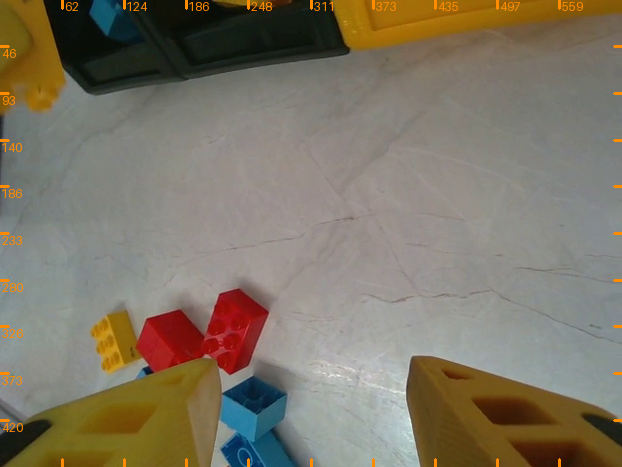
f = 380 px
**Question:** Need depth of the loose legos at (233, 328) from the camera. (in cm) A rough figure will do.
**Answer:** 25 cm

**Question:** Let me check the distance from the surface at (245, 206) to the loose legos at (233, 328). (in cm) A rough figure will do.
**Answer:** 8 cm

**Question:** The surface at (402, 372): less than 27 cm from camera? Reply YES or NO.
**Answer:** YES

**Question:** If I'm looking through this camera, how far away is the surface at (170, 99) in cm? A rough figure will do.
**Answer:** 30 cm

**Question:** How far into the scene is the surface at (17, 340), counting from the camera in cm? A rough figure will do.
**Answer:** 50 cm

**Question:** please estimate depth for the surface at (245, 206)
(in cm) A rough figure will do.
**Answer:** 27 cm

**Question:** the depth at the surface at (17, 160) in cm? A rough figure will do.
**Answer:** 47 cm

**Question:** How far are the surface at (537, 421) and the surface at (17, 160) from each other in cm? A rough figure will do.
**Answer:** 58 cm

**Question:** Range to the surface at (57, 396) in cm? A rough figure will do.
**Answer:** 45 cm

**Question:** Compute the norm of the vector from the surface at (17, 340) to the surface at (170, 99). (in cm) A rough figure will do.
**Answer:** 42 cm

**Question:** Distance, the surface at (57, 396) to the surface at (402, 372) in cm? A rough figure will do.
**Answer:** 44 cm

